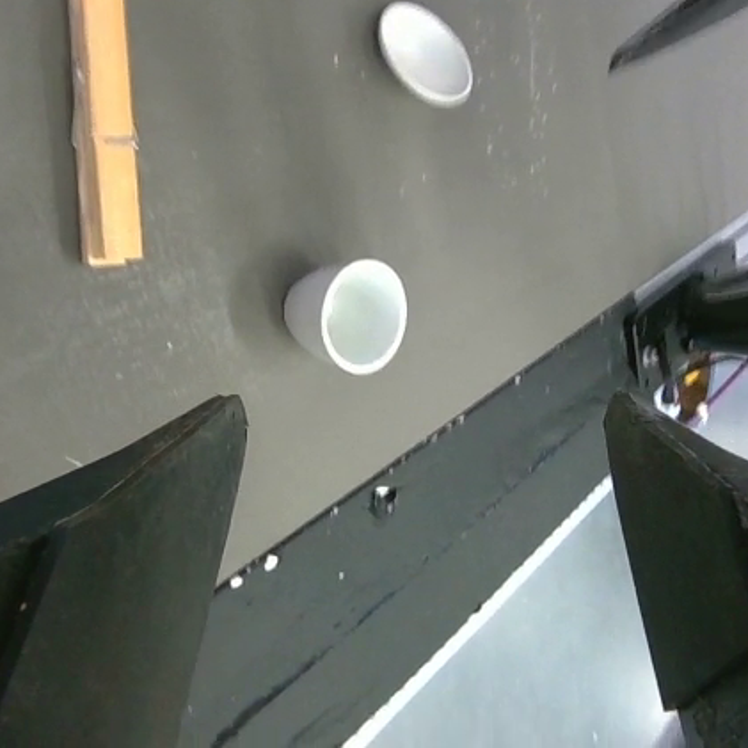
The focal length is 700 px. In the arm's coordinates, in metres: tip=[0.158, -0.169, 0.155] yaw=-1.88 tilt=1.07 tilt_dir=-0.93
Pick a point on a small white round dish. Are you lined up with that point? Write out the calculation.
Small white round dish: at (427, 55)
Going straight down, the gripper lands at: (139, 358)
Offset right in the picture ≈ 0.136 m
Offset up in the picture ≈ 0.132 m
Picture right, in the arm's axes = (cos(yaw), sin(yaw)) = (cos(-1.88), sin(-1.88)) = (-0.304, -0.953)
Picture up, in the arm's axes = (-sin(yaw), cos(yaw)) = (0.953, -0.304)
Move = offset right × picture right + offset up × picture up = 0.136 × (-0.304, -0.953) + 0.132 × (0.953, -0.304) = (0.084, -0.170) m
Target = tip + move = (0.158, -0.169) + (0.084, -0.170) = (0.242, -0.339) m
Distance to move = √(0.084² + (-0.170)²) = 0.190 m
Lined up (within 0.02 m)? 0.190 ≥ 0.02, so no
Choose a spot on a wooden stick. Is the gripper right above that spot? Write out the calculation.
Wooden stick: at (98, 27)
Going straight down, the gripper lands at: (139, 358)
Offset right in the picture ≈ -0.019 m
Offset up in the picture ≈ 0.106 m
Picture right, in the arm's axes = (cos(yaw), sin(yaw)) = (cos(-1.88), sin(-1.88)) = (-0.304, -0.953)
Picture up, in the arm's axes = (-sin(yaw), cos(yaw)) = (0.953, -0.304)
Move = offset right × picture right + offset up × picture up = -0.019 × (-0.304, -0.953) + 0.106 × (0.953, -0.304) = (0.107, -0.014) m
Target = tip + move = (0.158, -0.169) + (0.107, -0.014) = (0.265, -0.183) m
Distance to move = √(0.107² + (-0.014)²) = 0.108 m
Lined up (within 0.02 m)? 0.108 ≥ 0.02, so no
